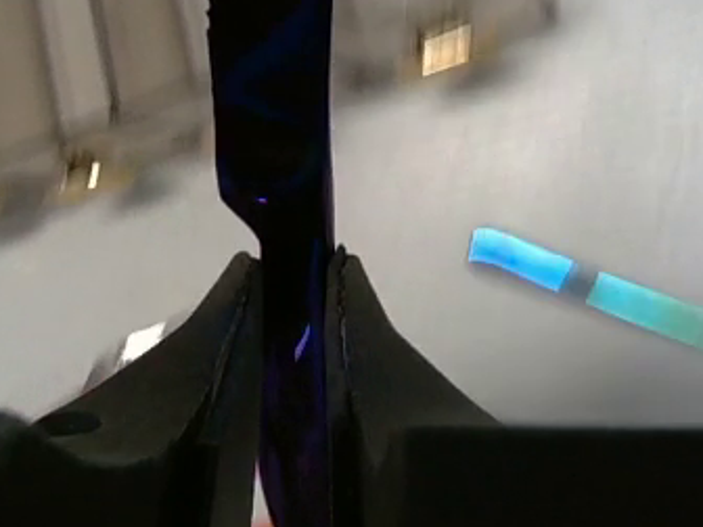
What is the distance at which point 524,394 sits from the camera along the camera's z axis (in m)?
0.304

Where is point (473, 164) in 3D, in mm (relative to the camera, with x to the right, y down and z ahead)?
(46, -38, 308)

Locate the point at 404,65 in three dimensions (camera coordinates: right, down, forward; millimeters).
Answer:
(21, -78, 316)

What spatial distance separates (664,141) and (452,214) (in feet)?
0.261

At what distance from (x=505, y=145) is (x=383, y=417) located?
0.237 meters

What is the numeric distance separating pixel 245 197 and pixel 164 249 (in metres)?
0.251

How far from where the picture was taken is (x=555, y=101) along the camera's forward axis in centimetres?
29.5

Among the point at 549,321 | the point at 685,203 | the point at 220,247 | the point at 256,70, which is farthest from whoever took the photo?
the point at 220,247

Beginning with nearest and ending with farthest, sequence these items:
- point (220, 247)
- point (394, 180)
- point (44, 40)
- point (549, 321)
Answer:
point (549, 321) < point (394, 180) < point (220, 247) < point (44, 40)

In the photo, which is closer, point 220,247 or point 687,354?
point 687,354

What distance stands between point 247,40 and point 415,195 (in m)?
0.210

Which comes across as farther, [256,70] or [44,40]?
[44,40]

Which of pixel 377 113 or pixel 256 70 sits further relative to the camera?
pixel 377 113

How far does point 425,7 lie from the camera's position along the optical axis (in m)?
0.312

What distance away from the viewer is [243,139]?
0.387 ft

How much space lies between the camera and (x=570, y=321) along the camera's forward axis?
297 millimetres

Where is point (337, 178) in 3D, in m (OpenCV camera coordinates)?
(-0.006, -0.035, 0.330)

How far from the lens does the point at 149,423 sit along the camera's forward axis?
0.076 metres

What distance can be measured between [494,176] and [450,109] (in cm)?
3.1

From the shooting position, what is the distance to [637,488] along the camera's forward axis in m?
0.034

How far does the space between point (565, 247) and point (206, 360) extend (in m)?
0.222

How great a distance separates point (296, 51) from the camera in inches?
4.40

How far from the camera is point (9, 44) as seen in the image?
397 mm
